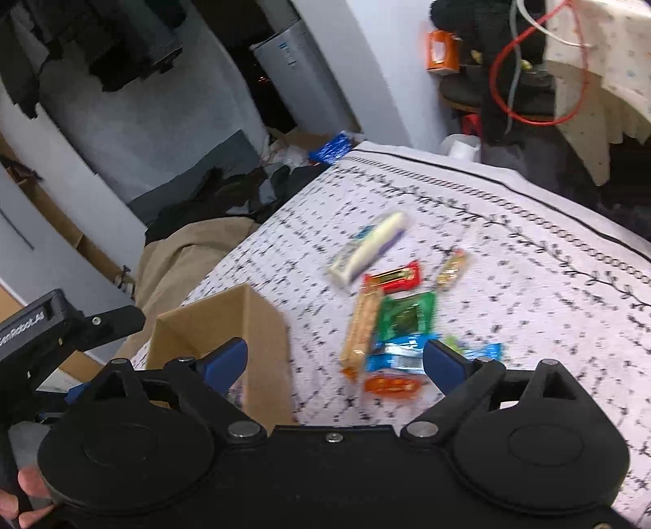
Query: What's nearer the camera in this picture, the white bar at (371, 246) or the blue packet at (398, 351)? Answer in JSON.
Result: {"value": "blue packet"}
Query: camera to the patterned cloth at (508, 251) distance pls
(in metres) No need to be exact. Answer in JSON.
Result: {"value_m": 0.30}
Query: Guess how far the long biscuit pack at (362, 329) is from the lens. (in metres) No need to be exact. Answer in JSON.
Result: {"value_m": 0.28}
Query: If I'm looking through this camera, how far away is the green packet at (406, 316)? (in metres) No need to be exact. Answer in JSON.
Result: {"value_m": 0.28}
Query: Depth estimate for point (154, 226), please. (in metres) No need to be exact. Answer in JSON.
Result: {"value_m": 1.54}
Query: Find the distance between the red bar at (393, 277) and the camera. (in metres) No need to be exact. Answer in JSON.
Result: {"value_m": 0.33}
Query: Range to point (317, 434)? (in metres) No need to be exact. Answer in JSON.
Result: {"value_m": 0.06}
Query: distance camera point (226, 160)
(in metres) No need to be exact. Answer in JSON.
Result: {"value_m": 1.79}
